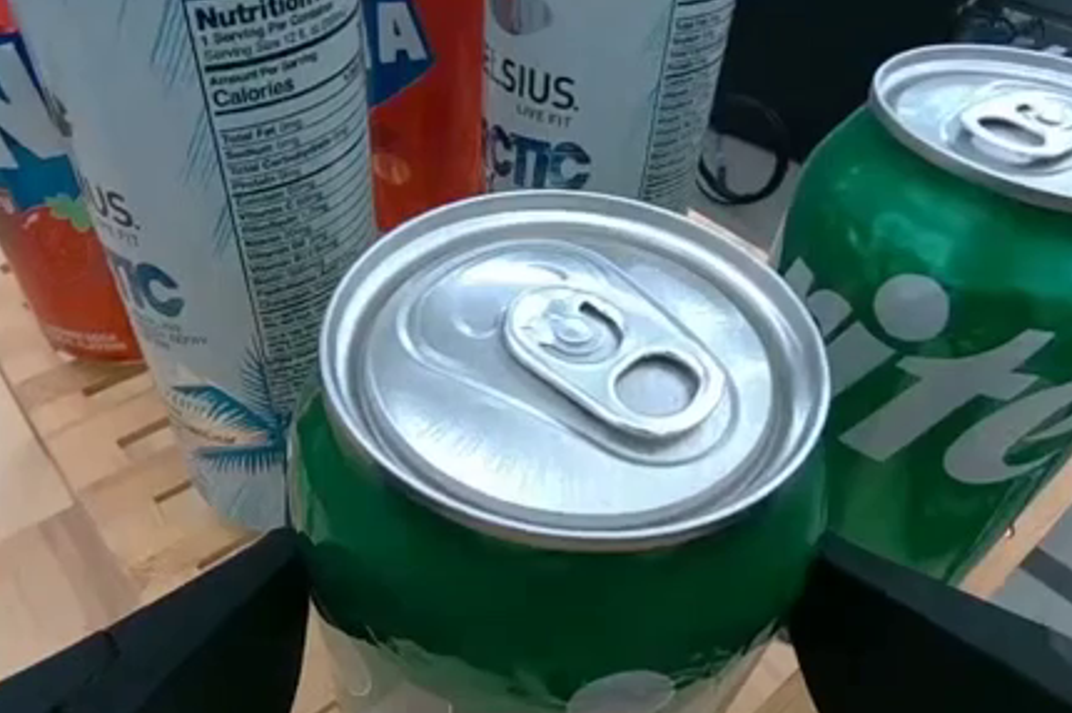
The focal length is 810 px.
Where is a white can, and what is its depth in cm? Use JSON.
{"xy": [604, 33], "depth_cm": 16.7}
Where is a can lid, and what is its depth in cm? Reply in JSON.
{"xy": [1043, 125], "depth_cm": 12.1}
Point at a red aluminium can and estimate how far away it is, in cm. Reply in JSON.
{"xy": [427, 113], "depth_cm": 25.4}
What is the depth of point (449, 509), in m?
0.07
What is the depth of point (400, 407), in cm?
8.1
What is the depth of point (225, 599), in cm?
8.3
